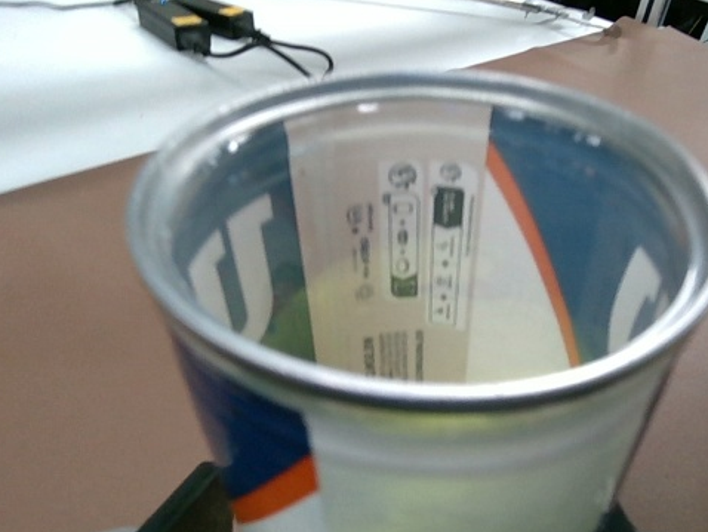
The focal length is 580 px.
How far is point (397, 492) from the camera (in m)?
0.081
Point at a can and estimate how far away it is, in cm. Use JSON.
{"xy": [433, 365], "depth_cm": 17.0}
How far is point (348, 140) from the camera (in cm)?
13.5
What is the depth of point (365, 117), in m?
0.134
